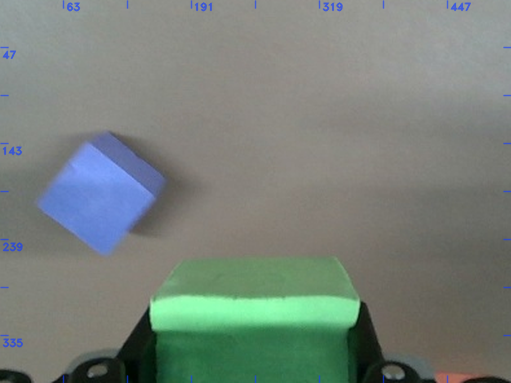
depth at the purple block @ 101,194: 14 inches.
